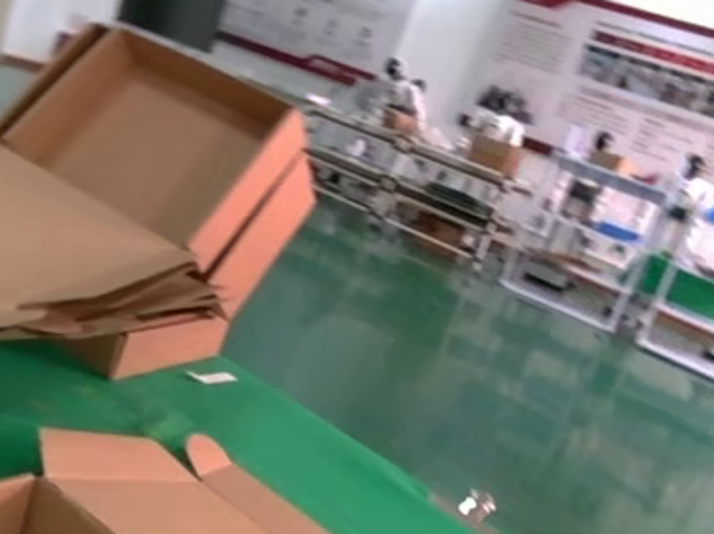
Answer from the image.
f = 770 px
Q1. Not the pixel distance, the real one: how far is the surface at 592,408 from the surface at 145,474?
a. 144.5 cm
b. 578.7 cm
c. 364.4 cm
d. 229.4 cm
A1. c

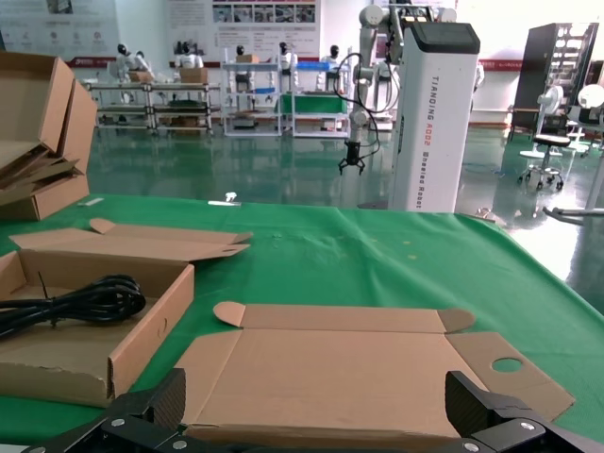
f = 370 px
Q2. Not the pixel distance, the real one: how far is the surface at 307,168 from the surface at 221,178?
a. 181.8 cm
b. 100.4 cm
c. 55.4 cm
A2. b

